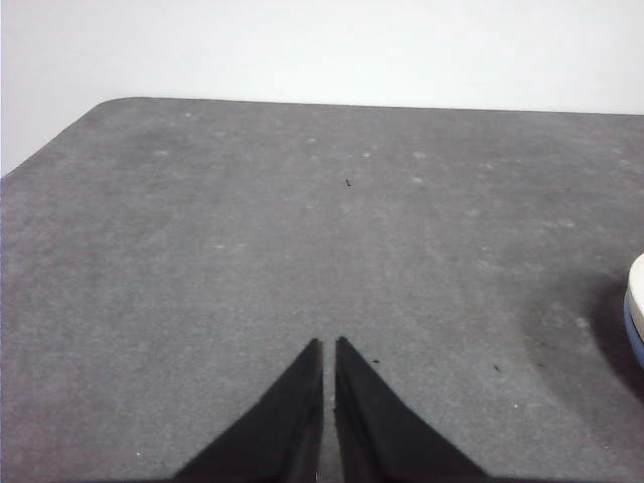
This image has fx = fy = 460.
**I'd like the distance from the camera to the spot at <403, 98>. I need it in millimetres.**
Seen from the camera, the spot at <403, 98> lies at a depth of 712 mm.

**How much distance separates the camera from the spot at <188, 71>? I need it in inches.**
Relative to the camera, the spot at <188, 71> sits at a depth of 26.6 in.

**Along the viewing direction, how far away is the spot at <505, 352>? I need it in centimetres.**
Seen from the camera, the spot at <505, 352> lies at a depth of 28.8 cm.

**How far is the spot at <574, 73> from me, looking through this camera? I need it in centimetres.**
The range from the camera to the spot at <574, 73> is 70.5 cm.

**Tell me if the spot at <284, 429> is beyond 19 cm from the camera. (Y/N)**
N

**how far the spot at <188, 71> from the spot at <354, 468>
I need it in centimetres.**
From the spot at <188, 71> to the spot at <354, 468> it is 68.8 cm.

